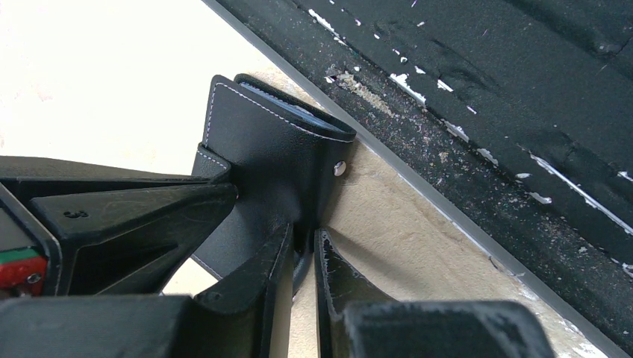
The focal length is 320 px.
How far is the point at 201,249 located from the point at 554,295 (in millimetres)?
165

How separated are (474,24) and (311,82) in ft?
0.263

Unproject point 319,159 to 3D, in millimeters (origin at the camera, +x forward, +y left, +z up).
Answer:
(131, 1, 9)

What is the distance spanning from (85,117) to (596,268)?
0.332 meters

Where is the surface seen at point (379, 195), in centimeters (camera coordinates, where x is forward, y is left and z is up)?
(13.5, -2.4, -0.6)

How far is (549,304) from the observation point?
0.111 meters

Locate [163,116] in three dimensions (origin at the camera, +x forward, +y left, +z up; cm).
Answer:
(20.1, 10.0, 4.1)

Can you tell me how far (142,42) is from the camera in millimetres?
200

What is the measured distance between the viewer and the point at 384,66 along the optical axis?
0.121m

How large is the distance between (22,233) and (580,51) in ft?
0.509

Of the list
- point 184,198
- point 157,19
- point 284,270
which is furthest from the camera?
point 157,19

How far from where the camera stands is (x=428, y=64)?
113 millimetres

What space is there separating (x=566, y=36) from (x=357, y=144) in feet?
0.249

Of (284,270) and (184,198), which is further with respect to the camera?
(184,198)

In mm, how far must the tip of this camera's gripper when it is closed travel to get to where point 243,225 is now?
32

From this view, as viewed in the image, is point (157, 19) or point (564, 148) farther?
point (157, 19)

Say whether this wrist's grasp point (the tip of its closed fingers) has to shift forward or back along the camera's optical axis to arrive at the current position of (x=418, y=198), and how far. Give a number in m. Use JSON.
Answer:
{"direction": "back", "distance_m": 0.021}

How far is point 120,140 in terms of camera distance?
233 millimetres

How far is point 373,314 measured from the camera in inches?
1.29

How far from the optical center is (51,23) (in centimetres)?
25.4

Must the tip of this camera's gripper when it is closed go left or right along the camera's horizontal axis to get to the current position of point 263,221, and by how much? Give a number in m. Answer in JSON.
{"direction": "left", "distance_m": 0.019}

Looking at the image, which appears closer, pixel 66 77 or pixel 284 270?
pixel 284 270

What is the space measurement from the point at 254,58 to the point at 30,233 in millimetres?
115

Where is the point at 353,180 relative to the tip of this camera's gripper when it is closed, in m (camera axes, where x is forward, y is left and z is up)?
(-0.008, -0.022, 0.025)

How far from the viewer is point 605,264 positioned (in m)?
0.114

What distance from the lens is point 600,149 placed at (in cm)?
9.3

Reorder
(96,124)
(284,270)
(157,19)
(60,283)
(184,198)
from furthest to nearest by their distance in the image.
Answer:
(96,124) > (157,19) > (184,198) > (284,270) > (60,283)
